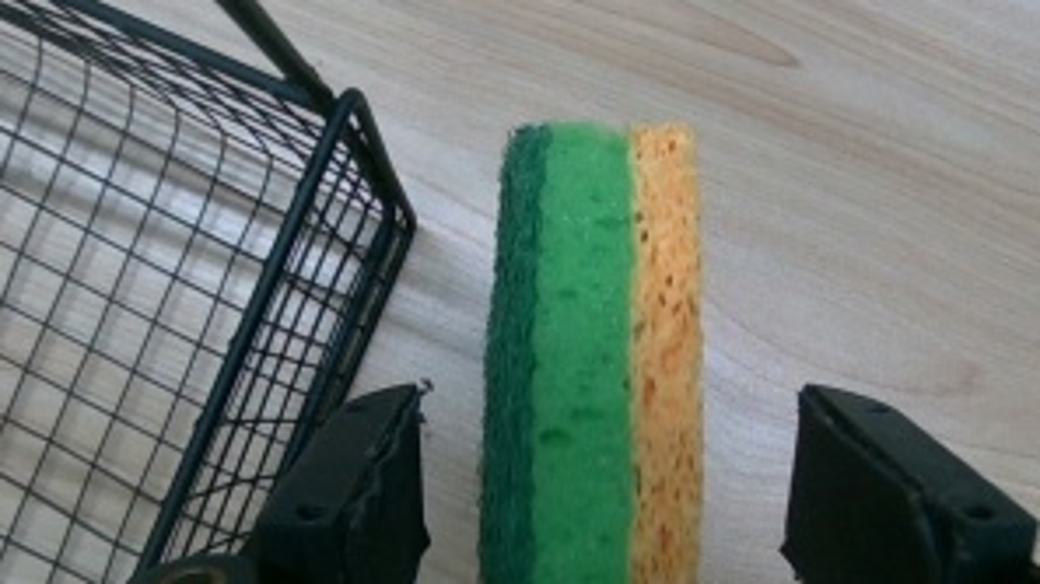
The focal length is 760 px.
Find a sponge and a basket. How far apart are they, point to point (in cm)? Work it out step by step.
Sponge: pixel (590, 470), depth ≈ 9.0 cm
Basket: pixel (110, 215), depth ≈ 18.9 cm
Difference across the image ≈ 12.6 cm
Depth difference = 18.9 - 9.0 = 9.9 cm
Total distance = √(difference across the image² + depth difference²) = √(12.6² + 9.9²) = 16.0 cm
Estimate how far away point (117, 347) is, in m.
0.188
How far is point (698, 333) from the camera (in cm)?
9.3
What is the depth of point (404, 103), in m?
0.193
